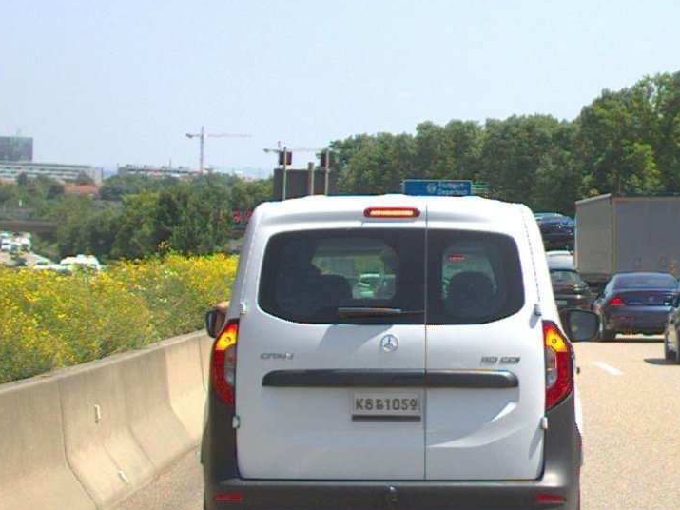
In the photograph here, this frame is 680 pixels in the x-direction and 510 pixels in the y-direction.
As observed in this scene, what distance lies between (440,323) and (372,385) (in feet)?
1.37

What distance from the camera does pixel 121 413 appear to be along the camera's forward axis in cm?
1979

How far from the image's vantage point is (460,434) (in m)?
14.4

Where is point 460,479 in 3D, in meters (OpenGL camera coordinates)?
(0.53, -0.99, -14.42)

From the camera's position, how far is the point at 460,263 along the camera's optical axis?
1465cm

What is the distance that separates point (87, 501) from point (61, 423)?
0.46 metres

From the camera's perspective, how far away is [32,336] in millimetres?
18818

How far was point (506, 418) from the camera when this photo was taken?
1446cm

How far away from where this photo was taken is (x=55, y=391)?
56.9 feet

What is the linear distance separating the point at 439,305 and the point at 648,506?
19.4 feet

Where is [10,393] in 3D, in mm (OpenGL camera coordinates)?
(-1820, -760, -18188)

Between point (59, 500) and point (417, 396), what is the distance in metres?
3.04

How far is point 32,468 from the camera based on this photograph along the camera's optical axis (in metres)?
16.2

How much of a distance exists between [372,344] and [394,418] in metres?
0.34

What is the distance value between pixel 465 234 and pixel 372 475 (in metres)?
1.14

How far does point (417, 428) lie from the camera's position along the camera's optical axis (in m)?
14.4

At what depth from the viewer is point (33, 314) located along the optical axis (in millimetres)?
19125

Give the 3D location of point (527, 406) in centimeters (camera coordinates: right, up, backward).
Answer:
(83, -67, -1447)
